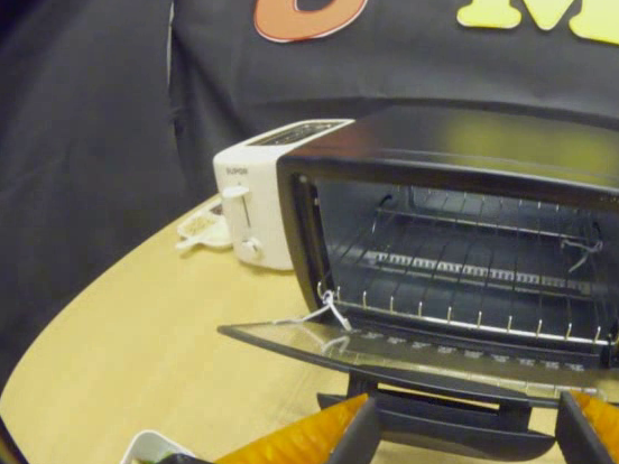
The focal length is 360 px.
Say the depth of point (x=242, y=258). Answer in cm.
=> 48.1 cm
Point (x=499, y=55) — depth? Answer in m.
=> 0.505 m
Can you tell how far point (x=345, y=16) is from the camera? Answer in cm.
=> 60.6 cm
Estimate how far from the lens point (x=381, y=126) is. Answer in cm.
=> 31.3 cm
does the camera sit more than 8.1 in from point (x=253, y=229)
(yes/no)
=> yes
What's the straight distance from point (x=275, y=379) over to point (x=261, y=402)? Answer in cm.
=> 3.0 cm
